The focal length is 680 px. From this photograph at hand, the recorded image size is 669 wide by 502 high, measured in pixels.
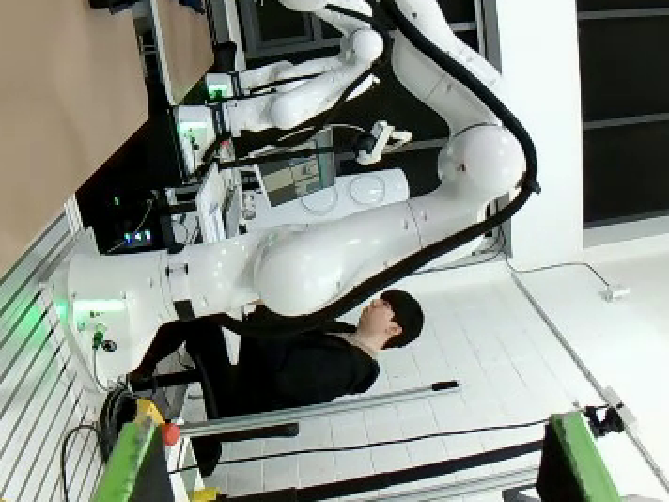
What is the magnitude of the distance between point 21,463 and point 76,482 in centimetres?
15.0

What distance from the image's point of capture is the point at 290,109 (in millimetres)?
2093

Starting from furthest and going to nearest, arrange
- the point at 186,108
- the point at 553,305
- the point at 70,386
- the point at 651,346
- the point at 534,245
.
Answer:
the point at 534,245 → the point at 553,305 → the point at 651,346 → the point at 186,108 → the point at 70,386

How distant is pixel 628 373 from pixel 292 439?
6.970ft

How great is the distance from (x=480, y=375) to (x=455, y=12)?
266.4cm

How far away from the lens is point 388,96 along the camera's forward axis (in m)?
5.13

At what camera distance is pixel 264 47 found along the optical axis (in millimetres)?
4987

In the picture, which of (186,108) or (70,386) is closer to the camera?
(70,386)

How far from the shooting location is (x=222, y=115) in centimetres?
213.6

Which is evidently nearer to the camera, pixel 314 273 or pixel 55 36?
pixel 55 36

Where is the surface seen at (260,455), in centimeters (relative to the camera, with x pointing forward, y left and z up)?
(379.1, 43.2, -117.9)

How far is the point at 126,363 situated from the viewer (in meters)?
1.02

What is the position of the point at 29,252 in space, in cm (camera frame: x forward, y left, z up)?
(86.2, 41.5, -0.3)

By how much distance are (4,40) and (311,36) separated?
15.296ft

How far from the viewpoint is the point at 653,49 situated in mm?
5022

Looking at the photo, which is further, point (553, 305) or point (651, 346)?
point (553, 305)

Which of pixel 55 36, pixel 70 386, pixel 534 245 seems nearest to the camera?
pixel 55 36

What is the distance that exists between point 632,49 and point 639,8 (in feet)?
1.15

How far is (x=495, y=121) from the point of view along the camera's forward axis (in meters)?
0.97

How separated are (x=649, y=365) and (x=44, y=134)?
414.0 centimetres

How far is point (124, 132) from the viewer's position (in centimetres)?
91.8

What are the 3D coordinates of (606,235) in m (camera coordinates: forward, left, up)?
(5.494, -2.313, 0.124)

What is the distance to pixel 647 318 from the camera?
4439mm
